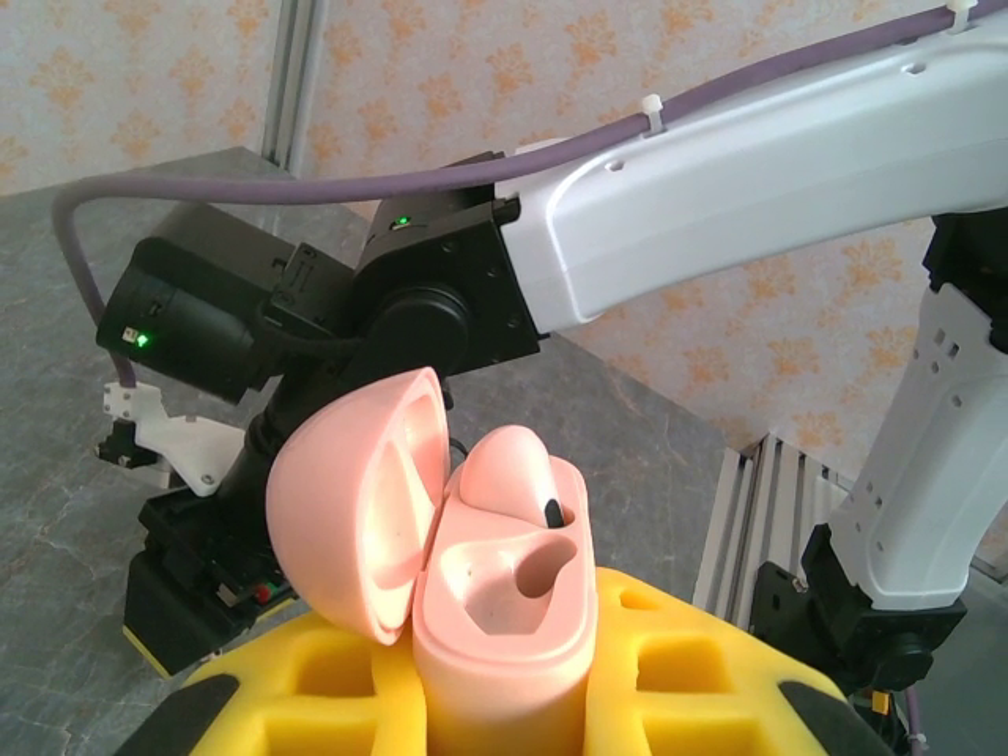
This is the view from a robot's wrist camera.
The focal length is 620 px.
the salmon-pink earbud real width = 1.3 cm
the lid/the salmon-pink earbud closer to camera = the lid
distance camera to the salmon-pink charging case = 7.0 cm
